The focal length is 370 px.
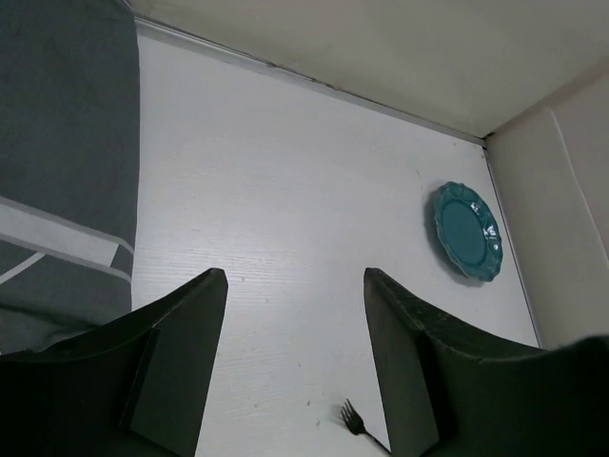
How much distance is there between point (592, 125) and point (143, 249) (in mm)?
886

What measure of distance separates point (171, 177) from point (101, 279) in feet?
0.491

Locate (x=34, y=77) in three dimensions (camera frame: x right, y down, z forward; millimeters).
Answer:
(-286, -164, 387)

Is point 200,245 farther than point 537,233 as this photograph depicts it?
No

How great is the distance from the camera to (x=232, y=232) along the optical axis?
468mm

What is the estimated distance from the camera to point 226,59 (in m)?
0.561

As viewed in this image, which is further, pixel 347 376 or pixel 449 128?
pixel 449 128

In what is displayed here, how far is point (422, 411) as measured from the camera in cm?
7.3

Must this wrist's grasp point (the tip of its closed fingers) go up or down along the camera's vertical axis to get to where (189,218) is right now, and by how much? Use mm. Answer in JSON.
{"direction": "up", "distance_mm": 35}

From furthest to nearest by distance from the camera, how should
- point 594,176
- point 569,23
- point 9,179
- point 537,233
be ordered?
1. point 537,233
2. point 594,176
3. point 569,23
4. point 9,179

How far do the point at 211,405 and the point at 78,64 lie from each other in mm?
409

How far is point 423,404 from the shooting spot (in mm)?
72

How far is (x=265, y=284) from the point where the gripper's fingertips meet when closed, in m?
0.328

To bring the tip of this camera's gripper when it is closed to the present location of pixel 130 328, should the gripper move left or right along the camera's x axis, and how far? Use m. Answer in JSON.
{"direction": "left", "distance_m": 0.035}

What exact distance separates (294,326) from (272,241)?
0.113m

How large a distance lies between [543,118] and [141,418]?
101.1 cm

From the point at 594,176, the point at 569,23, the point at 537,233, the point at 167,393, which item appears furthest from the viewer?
the point at 537,233

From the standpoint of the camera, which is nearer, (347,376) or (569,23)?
(347,376)

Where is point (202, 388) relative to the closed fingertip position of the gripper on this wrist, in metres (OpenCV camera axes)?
(-0.027, 0.032, -0.033)

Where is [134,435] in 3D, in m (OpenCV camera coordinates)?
(-0.034, 0.040, 0.073)

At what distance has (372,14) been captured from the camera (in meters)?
0.559

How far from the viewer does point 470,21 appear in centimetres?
59.4

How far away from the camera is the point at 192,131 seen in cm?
48.4

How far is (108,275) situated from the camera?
0.357 m

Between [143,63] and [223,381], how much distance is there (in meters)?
0.411

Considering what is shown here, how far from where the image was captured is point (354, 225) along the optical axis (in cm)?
58.2

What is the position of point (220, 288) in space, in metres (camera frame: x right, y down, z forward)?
(-0.033, 0.021, 0.140)
